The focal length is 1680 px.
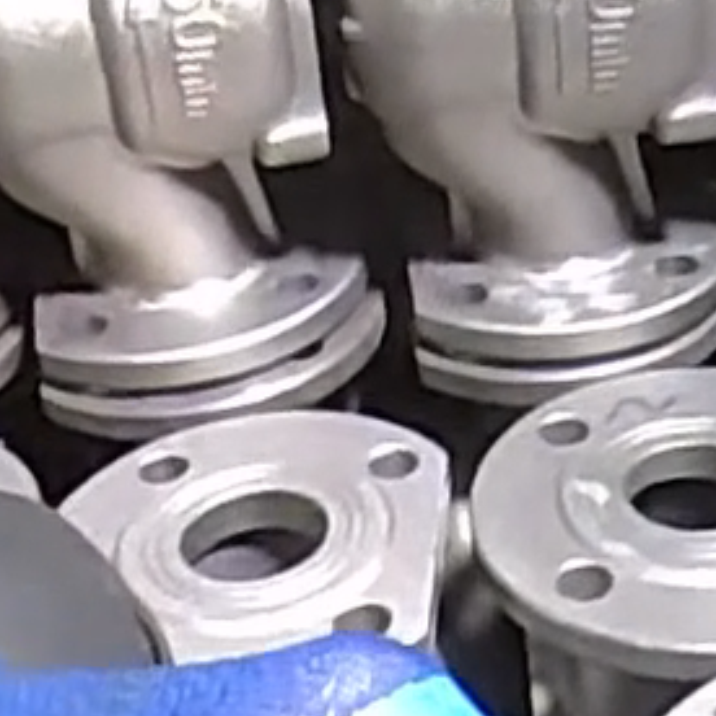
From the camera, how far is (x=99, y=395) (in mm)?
692

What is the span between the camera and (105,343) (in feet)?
2.308

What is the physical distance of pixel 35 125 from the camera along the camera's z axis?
654 millimetres

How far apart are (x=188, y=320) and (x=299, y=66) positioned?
12.6 centimetres

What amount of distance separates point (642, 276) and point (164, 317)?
199mm

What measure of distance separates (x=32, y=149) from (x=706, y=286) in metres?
0.276

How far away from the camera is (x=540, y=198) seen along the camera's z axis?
677mm

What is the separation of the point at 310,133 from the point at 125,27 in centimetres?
8.2

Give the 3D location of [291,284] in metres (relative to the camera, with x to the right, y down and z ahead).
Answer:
(-0.028, -0.031, 0.714)

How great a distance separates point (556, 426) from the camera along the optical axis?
2.104 feet

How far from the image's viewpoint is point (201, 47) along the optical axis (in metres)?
0.625

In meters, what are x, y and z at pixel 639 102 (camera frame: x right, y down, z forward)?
(0.109, -0.099, 0.643)

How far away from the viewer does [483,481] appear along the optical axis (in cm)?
61.7

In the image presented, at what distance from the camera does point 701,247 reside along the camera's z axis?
694 millimetres

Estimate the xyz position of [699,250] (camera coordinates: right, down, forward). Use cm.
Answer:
(14.2, -4.4, 69.2)

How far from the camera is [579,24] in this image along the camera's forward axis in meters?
0.603

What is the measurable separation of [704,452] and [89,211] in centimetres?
26.2
